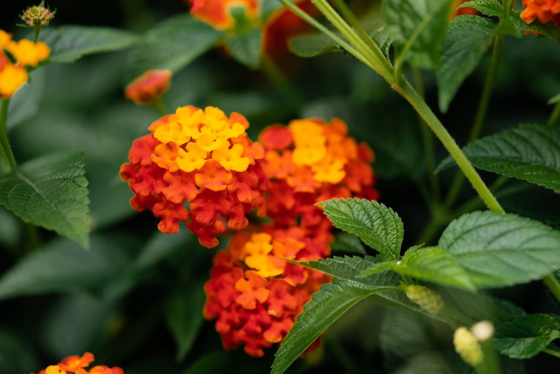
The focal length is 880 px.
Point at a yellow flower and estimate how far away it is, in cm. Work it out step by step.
Pixel: (28, 51)
Edge pixels: (5, 48), (49, 54)
Span in the image = sqrt((49 - 5)**2 + (54 - 48)**2) = 44 px
Real span ~ 1.2 cm
Depth = focal length * real span / span in the image = 880 * 1.2 / 44 = 24.0 cm
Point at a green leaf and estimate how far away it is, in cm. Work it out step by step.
Pixel: (427, 268)
Edge pixels: (362, 272), (466, 272)
Span in the image = 466 - 362 = 104 px
Real span ~ 2.5 cm
Depth = focal length * real span / span in the image = 880 * 2.5 / 104 = 21.2 cm
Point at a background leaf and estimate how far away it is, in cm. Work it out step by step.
Pixel: (461, 53)
Edge pixels: (440, 110), (477, 16)
Span in the image = sqrt((477 - 440)**2 + (110 - 16)**2) = 101 px
Real span ~ 2.5 cm
Depth = focal length * real span / span in the image = 880 * 2.5 / 101 = 21.8 cm
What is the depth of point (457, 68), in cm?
21.5
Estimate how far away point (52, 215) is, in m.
0.23
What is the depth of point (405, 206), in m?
0.34
